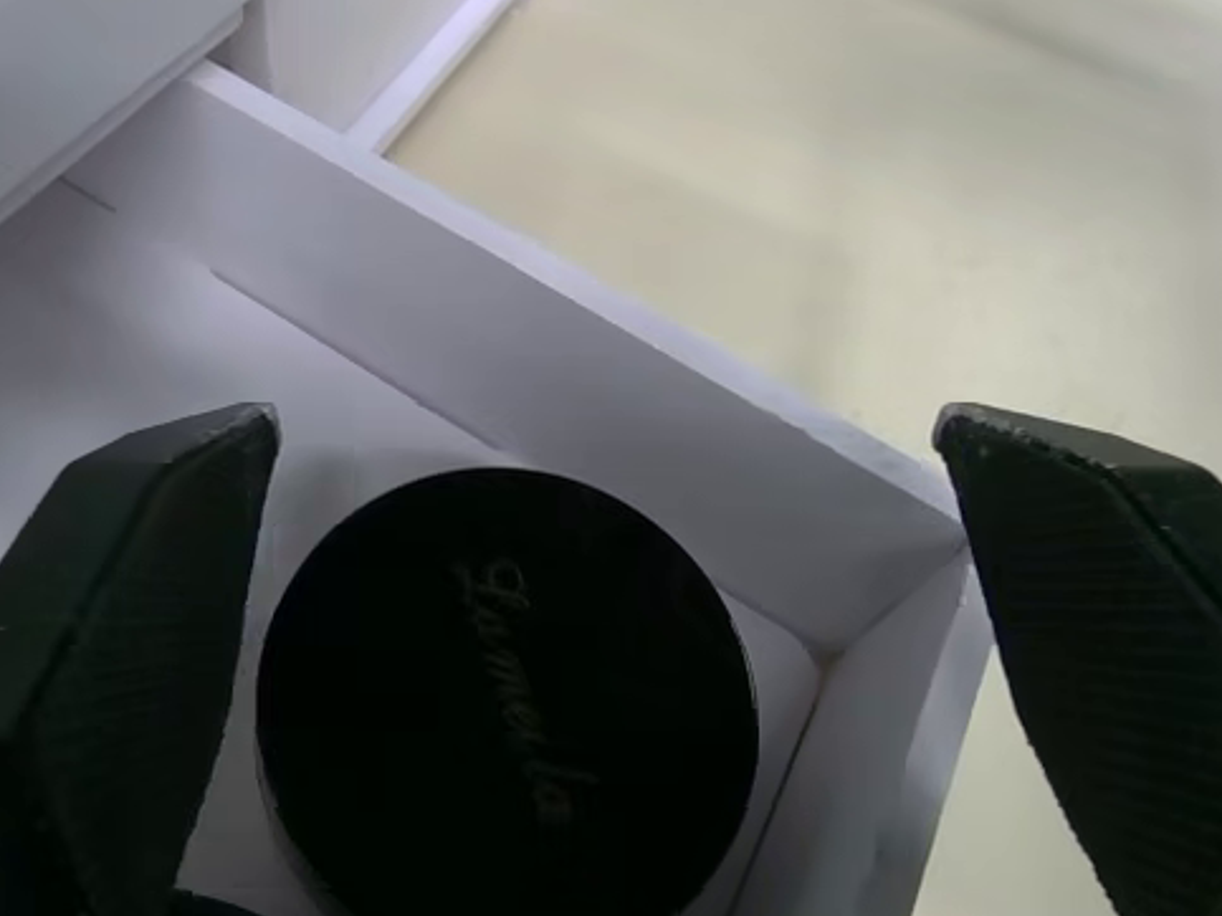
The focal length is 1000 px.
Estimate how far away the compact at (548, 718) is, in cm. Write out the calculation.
Real size ≈ 4.3 cm
Edge pixels: (261, 718), (757, 718)
Apparent size = 757 - 261 = 496 px
Distance from the camera = focal length * real size / apparent size = 1000 * 4.3 / 496 = 8.7 cm
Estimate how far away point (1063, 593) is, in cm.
7.2
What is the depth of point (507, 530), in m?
0.096
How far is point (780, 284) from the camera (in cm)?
21.0
